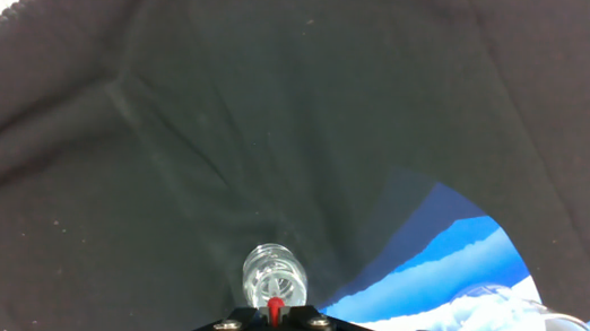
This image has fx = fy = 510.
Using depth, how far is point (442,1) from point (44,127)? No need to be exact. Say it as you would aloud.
Thirty-three centimetres.
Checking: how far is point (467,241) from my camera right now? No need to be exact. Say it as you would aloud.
Forty-three centimetres.
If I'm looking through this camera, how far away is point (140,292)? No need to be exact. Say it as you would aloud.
Forty centimetres.
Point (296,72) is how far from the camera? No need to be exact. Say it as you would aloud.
Forty-one centimetres.
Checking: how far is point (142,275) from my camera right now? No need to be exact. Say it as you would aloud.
Forty centimetres.
